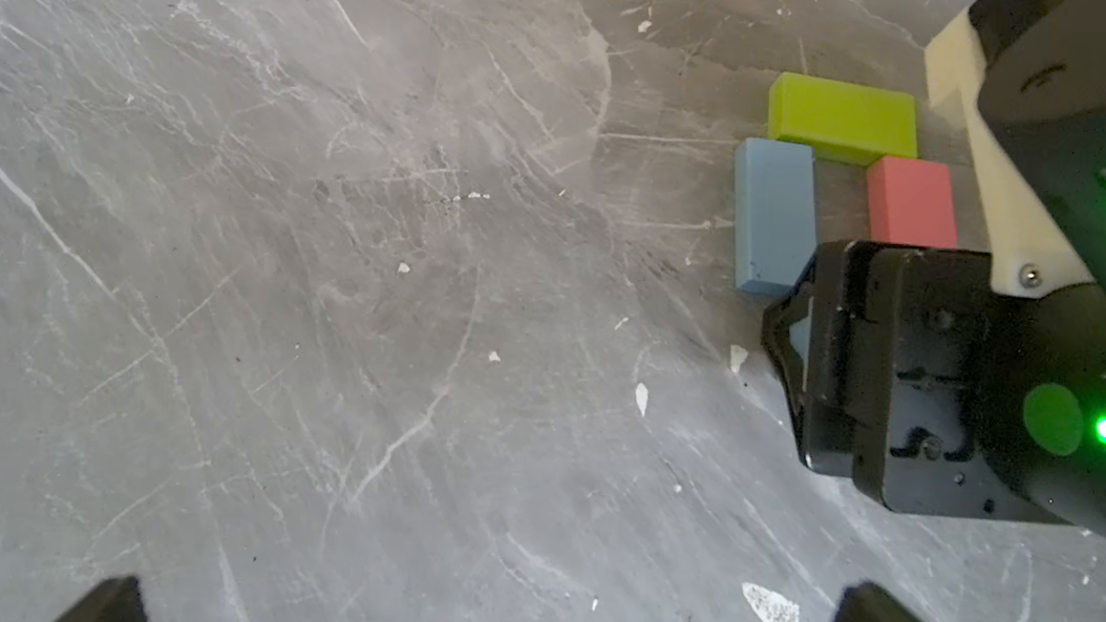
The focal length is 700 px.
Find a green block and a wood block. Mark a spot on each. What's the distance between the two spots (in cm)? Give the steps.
Green block: at (858, 122), depth ≈ 30.7 cm
Wood block: at (907, 183), depth ≈ 29.8 cm
Difference across the image ≈ 3.0 cm
Depth difference = 30.7 - 29.8 = 0.9 cm
Total distance = √(difference across the image² + depth difference²) = √(3.0² + 0.9²) = 3.1 cm
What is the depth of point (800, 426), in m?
0.21
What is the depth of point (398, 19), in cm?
32.9
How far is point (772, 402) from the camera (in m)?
0.28
